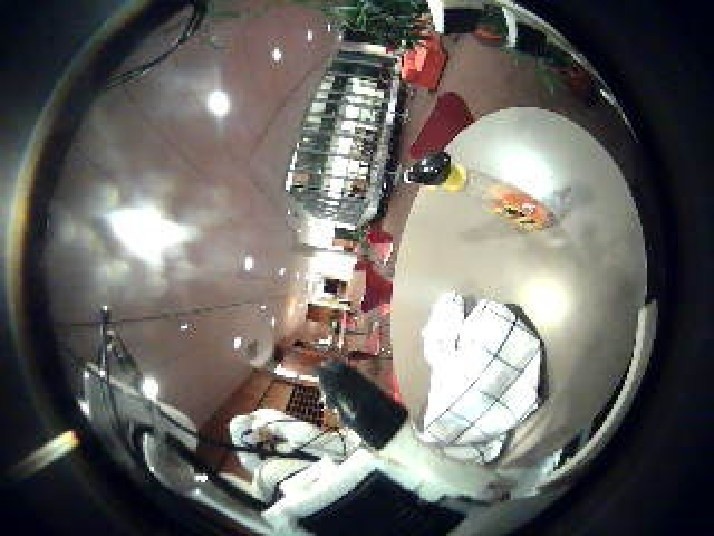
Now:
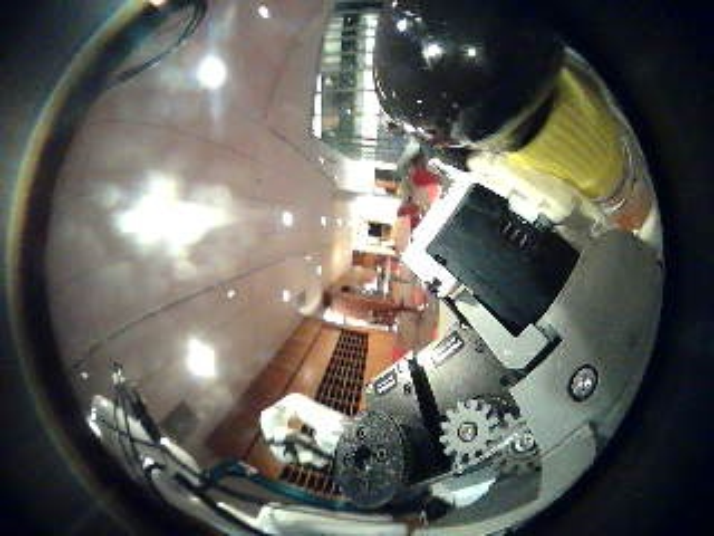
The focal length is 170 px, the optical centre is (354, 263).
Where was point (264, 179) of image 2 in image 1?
[234, 221]
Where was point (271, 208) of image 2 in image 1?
[237, 249]
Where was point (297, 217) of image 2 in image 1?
[259, 264]
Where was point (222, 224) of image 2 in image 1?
[187, 254]
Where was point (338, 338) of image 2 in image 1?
[290, 393]
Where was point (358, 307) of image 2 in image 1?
[311, 363]
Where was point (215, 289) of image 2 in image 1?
[169, 319]
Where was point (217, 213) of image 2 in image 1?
[186, 242]
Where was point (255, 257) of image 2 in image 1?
[212, 296]
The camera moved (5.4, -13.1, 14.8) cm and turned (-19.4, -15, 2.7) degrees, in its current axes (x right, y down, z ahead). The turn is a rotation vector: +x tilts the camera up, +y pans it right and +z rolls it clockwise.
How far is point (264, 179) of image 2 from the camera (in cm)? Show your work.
Same point in image 1: (234, 221)
Lens distortion: too large to triangulate
Depth ≈ 252.8 cm
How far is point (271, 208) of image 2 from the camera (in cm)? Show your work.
Same point in image 1: (237, 249)
Lens distortion: too large to triangulate
Depth ≈ 288.2 cm
